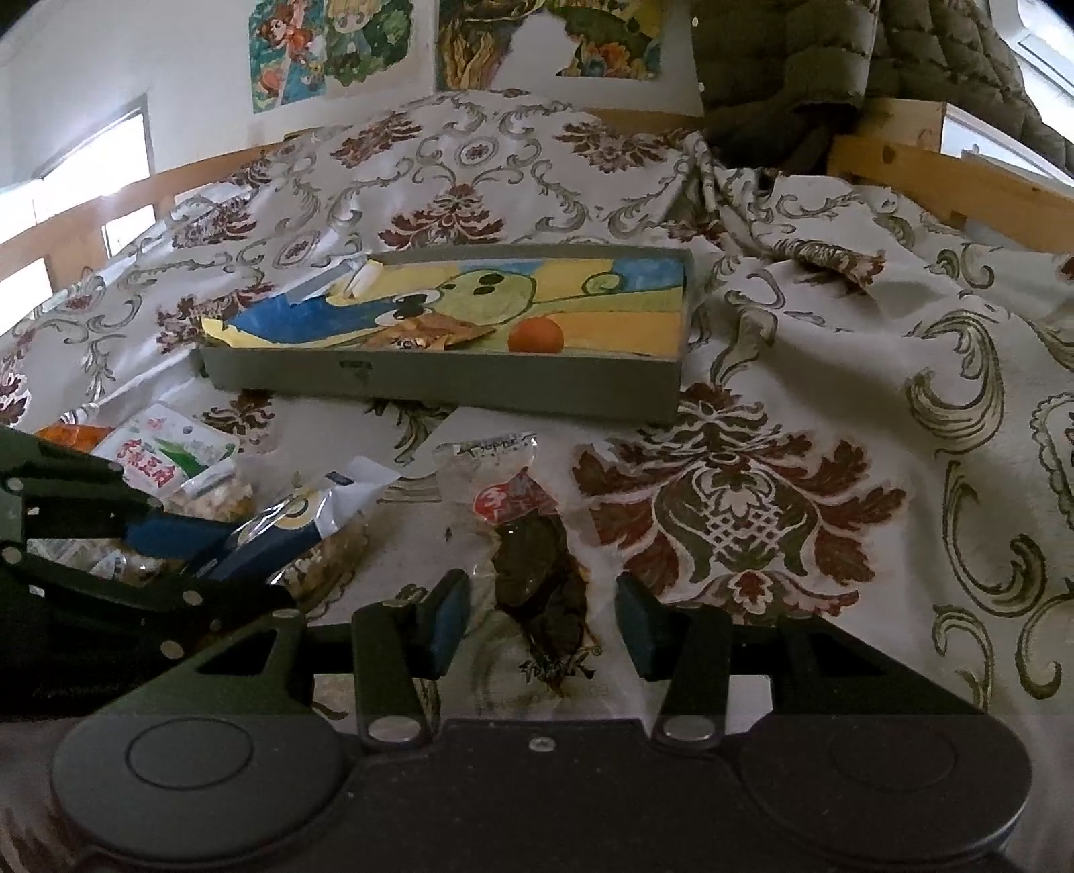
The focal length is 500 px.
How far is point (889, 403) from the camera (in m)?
0.196
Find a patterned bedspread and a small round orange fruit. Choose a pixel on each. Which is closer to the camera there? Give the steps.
Patterned bedspread: pixel (866, 456), depth ≈ 21.3 cm
Small round orange fruit: pixel (535, 334), depth ≈ 29.4 cm
Compare the depths: 21.3 < 29.4
Closer to the camera: patterned bedspread
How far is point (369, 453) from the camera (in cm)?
27.3
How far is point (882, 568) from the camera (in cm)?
17.0
